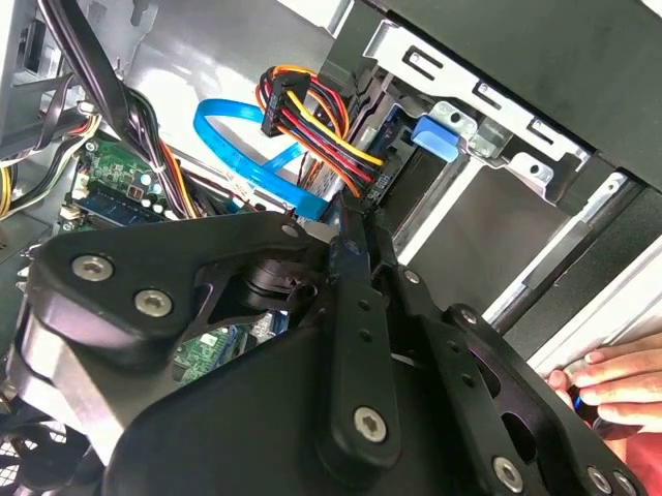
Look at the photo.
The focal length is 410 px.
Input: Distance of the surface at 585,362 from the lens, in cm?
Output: 39.6 centimeters
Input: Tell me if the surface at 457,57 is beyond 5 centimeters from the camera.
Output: Yes
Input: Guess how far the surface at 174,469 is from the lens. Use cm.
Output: 5.3 centimeters
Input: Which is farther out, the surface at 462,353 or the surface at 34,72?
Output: The surface at 34,72
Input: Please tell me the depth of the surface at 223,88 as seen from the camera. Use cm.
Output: 28.7 centimeters
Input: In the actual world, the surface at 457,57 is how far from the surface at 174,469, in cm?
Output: 12.4 centimeters
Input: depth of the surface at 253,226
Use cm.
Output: 10.8 centimeters
